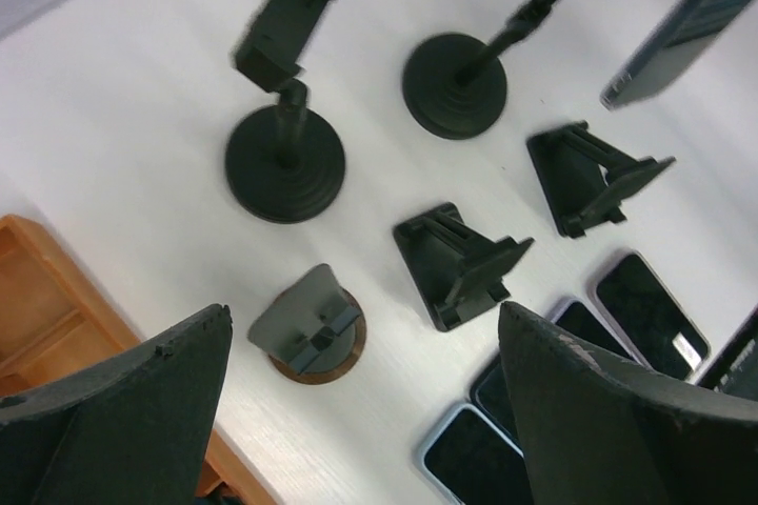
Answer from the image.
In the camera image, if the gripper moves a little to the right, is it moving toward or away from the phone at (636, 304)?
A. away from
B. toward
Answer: B
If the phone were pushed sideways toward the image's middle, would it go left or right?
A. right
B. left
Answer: B
